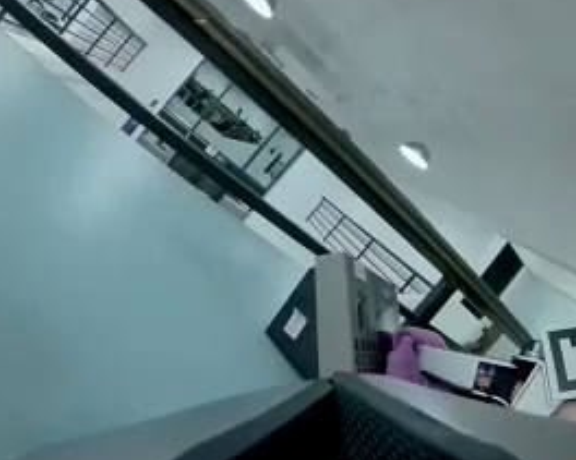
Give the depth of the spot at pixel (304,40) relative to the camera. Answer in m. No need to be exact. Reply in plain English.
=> Maybe 5.1m.
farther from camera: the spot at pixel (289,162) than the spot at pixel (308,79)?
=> yes
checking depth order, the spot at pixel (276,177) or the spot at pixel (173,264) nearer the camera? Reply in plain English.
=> The spot at pixel (173,264) is closest.
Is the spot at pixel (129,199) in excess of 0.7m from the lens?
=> no
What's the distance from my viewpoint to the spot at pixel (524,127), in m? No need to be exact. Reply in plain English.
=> I'd say 3.3m.
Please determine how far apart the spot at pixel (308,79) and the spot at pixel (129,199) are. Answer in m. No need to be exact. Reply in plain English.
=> The distance is about 6.5m.
